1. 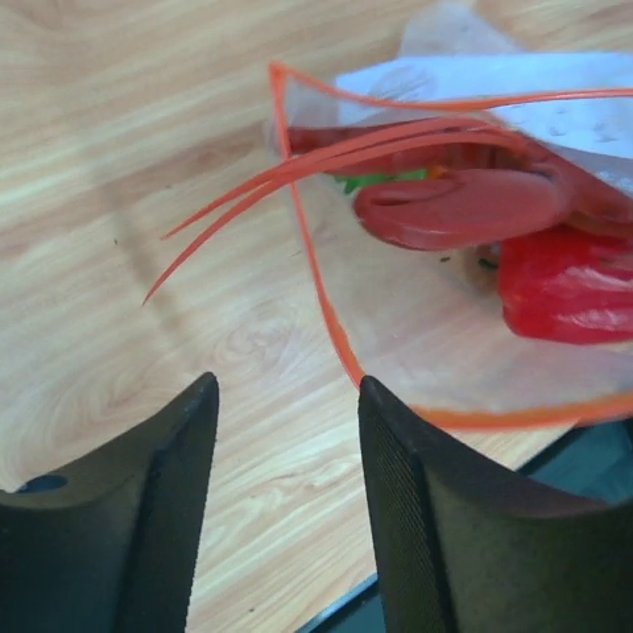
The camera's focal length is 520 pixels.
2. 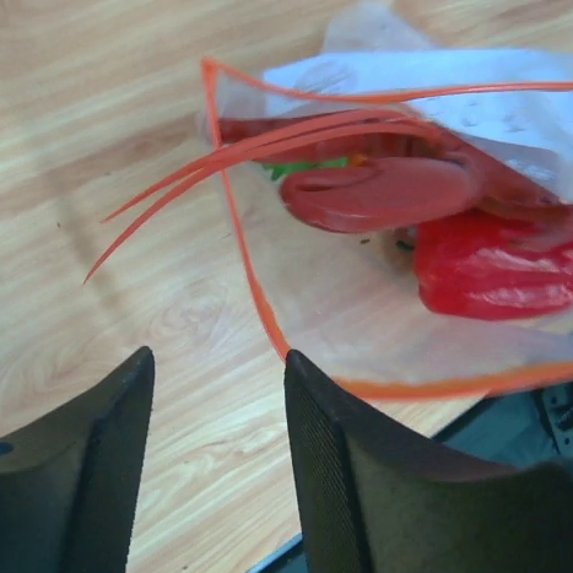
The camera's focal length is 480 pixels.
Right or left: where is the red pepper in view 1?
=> right
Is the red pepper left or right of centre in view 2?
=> right
